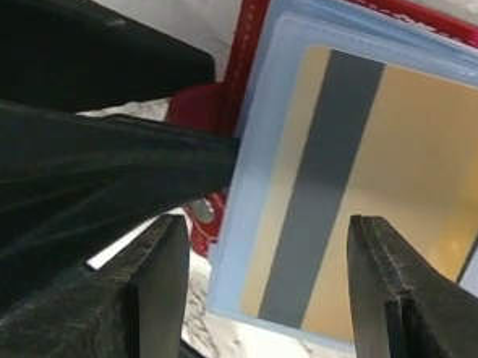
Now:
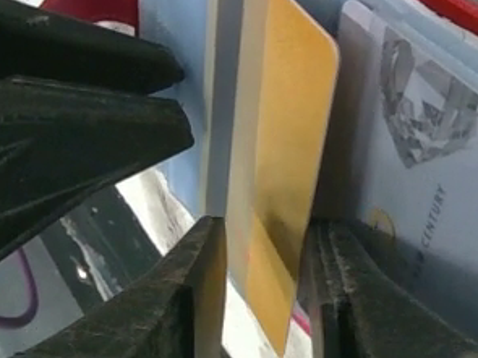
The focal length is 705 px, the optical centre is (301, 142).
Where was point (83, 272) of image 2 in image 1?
out of view
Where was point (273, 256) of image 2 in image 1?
hidden
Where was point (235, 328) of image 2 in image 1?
out of view
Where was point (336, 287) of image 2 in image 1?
on the gripper
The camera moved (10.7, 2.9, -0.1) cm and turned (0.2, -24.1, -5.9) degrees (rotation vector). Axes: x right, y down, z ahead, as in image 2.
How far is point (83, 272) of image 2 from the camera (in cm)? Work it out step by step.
Match in image 1: out of view, so can't triangulate
Estimated depth ~ 34.4 cm
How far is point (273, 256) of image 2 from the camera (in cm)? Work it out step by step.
Match in image 1: hidden, so can't triangulate
Estimated depth ~ 15.9 cm
